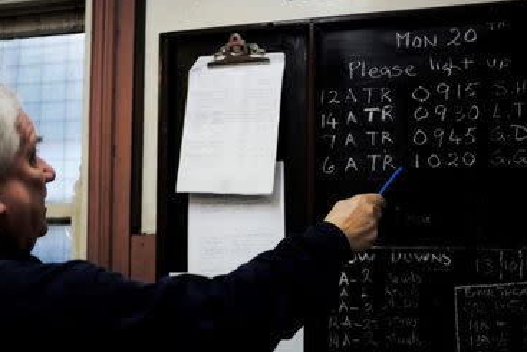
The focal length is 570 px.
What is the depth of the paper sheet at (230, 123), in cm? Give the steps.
Opposite edges: (267, 53), (255, 195)
Actual size ≈ 38.7 cm
Apparent size = sqrt((267 - 255)^2 + (195 - 53)^2) = 143 px
Distance from the camera = focal length * actual size / apparent size = 570 * 38.7 / 143 = 154.3 cm
